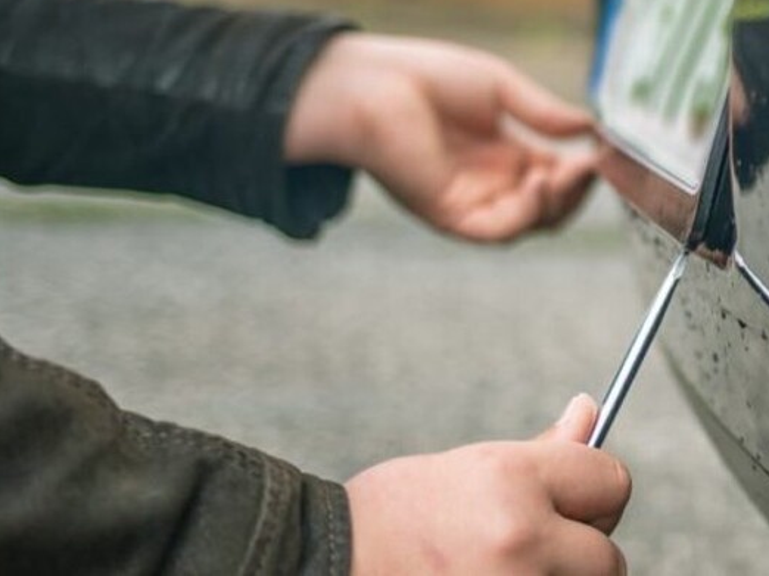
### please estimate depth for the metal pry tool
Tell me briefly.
910 mm or so.

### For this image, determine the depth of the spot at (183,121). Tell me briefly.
1184 mm.

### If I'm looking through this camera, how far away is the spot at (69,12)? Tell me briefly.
Around 1196 mm.

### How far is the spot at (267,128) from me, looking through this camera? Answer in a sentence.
The camera is 1180 mm from the spot at (267,128).

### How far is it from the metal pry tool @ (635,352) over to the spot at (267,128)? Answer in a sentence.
It's about 342 mm.

